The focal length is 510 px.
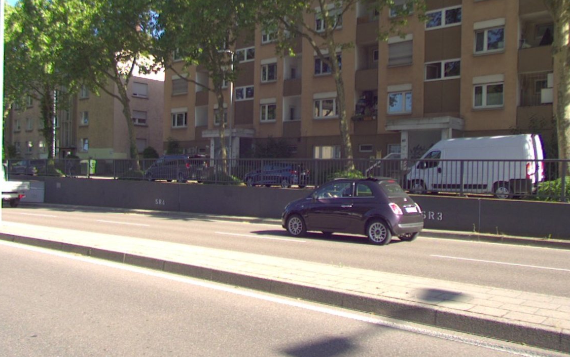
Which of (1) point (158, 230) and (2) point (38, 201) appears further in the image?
(2) point (38, 201)

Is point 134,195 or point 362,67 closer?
point 134,195

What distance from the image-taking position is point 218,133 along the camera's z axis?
35.7 meters

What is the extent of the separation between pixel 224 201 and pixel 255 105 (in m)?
18.0

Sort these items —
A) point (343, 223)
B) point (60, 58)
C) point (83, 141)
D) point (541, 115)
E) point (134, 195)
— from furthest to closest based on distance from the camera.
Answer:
point (83, 141)
point (60, 58)
point (541, 115)
point (134, 195)
point (343, 223)

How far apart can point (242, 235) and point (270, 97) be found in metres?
22.9

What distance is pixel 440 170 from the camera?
21371 mm

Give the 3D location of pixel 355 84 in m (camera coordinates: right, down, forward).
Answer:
(4.25, -5.61, 31.08)

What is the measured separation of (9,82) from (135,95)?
521 inches

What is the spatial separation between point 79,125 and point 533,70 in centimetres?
4309

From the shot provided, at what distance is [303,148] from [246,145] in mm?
4495

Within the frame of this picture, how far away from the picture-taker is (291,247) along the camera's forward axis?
35.1ft

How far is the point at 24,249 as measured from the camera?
373 inches

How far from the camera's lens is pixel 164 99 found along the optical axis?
52.6 meters

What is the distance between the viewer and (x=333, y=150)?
32225 millimetres

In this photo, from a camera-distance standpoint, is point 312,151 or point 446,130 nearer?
point 446,130

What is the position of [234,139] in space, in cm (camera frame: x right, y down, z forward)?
(-357, -261, 3485)

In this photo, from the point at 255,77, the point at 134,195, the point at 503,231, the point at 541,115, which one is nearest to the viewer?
the point at 503,231

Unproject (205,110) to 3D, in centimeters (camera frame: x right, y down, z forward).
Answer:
(-656, -545, 4125)

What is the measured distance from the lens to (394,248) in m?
11.1

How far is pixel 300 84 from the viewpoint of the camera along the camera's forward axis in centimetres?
3373

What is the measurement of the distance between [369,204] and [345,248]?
3.96 feet

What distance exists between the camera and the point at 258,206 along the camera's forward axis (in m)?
18.1
